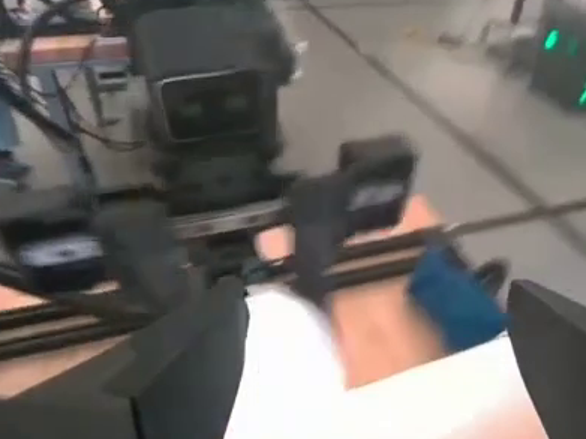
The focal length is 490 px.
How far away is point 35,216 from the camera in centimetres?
19.4

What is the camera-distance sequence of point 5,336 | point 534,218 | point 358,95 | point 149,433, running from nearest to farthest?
point 149,433, point 5,336, point 534,218, point 358,95

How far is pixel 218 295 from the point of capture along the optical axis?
3.77 inches

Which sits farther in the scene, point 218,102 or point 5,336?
point 5,336

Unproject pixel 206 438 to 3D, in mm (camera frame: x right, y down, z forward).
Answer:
(-15, 38, 86)

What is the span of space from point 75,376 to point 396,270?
71.6 cm

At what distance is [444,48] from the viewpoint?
12.671ft

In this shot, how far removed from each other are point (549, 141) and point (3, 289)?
9.409 feet

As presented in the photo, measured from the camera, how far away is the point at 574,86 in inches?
115.64

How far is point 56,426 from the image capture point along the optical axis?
0.045 m

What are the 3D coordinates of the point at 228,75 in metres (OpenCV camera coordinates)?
(-0.023, -0.052, 0.180)

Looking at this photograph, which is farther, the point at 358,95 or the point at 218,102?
the point at 358,95

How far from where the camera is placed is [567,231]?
2150 millimetres

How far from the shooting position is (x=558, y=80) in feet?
9.889

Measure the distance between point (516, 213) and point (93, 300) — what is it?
206.6 cm

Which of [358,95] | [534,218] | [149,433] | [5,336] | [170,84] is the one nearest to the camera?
[149,433]

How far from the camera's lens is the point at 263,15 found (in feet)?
0.623

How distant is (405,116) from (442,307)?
247.6cm

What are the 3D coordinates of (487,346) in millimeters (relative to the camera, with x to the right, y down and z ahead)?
(168, 109, 407)

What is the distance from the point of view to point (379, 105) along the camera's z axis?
10.029 feet

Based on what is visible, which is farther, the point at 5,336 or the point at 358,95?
the point at 358,95

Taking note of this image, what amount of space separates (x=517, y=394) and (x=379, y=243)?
39.6 cm

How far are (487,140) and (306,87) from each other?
1.213 m
